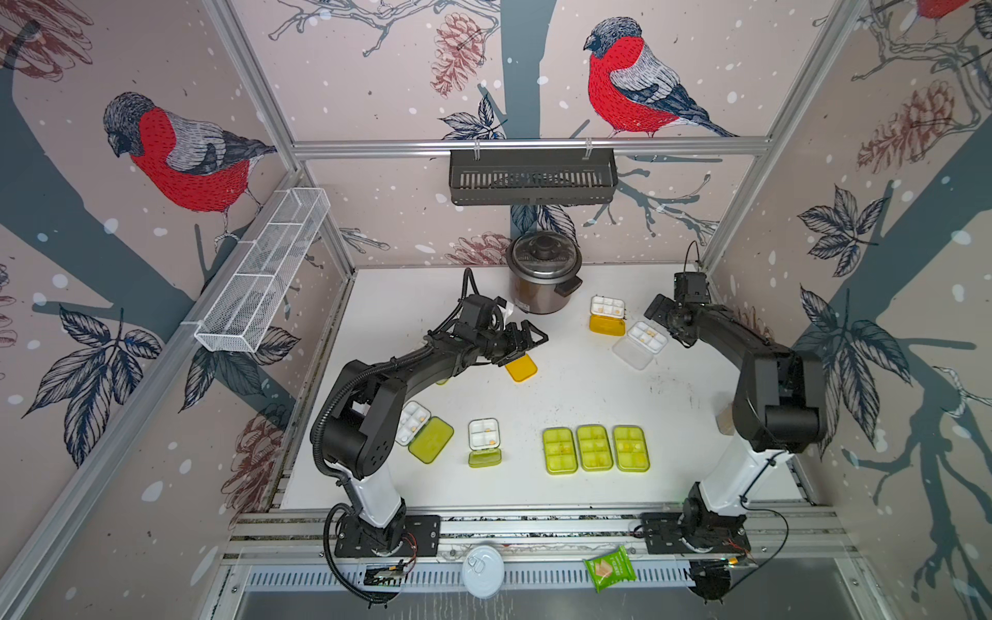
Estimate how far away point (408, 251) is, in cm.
123.7
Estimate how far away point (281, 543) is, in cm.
75.8
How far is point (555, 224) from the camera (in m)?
1.177
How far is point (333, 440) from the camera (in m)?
0.477
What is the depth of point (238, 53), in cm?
77.1
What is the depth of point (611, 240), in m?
1.209
